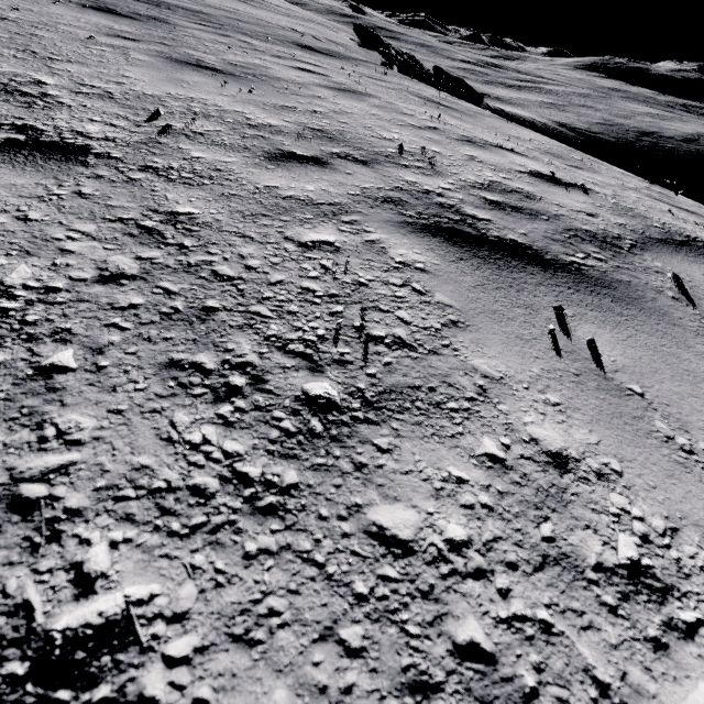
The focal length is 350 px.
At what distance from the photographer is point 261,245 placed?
1.40m

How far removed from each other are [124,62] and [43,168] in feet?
9.23

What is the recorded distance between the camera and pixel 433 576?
0.65m

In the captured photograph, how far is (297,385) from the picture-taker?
920mm

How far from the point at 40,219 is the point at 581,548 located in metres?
1.89

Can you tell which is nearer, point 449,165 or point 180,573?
point 180,573

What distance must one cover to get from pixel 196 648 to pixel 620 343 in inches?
62.9

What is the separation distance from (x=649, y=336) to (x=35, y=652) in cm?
198

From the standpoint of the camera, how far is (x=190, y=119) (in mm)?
2445

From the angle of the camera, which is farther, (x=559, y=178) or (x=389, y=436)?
(x=559, y=178)

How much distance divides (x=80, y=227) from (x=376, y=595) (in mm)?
1485

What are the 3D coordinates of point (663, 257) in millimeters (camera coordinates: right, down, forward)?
(1929, -582, 2178)

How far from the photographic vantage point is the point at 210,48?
196 inches

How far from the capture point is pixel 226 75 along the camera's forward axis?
12.5 ft

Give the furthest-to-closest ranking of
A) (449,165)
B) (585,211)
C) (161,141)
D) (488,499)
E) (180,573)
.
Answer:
(449,165), (585,211), (161,141), (488,499), (180,573)

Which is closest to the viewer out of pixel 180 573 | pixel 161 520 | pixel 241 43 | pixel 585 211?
pixel 180 573

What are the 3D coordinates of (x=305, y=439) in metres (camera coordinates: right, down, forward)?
(-0.11, 0.20, 0.81)

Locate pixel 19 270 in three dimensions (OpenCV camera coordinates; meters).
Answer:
(-0.98, -0.24, 1.04)

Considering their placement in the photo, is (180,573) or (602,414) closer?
(180,573)

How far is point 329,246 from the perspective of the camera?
1.49 metres

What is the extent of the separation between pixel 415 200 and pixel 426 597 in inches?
78.9

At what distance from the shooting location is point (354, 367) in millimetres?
1005

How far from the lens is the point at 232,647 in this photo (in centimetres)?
53
